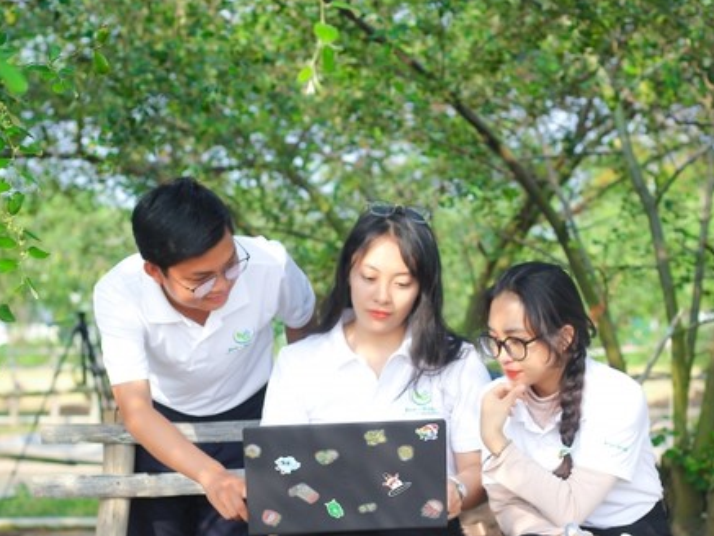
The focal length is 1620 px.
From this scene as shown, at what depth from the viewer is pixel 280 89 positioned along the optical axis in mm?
8289

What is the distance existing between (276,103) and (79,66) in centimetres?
136

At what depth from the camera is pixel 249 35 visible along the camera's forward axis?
24.9 ft

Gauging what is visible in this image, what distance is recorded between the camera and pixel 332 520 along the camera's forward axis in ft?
11.2

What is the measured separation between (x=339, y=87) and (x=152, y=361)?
415cm

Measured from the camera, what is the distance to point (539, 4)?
6.96m

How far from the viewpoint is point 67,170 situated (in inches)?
352

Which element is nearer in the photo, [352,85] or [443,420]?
[443,420]

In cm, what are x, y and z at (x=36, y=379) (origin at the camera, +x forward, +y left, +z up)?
(2789, 550, -192)

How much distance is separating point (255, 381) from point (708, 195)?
14.5ft

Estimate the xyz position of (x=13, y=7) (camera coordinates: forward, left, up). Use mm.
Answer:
(6024, 1273, 967)

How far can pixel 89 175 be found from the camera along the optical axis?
889cm

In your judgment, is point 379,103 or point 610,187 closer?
point 379,103

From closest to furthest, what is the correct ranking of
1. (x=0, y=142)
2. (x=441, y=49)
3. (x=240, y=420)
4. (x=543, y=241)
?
(x=0, y=142)
(x=240, y=420)
(x=441, y=49)
(x=543, y=241)

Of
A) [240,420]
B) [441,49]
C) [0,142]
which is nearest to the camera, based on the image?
[0,142]

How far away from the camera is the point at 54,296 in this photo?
77.2ft

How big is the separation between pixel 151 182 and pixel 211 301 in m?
4.37

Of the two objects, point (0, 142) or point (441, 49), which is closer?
point (0, 142)

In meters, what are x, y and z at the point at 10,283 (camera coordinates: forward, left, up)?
(22.86, 4.88, -0.22)

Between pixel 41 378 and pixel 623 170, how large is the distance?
798 inches

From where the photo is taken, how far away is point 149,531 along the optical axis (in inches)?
161

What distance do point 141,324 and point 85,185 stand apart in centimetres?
531

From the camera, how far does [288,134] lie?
8468mm
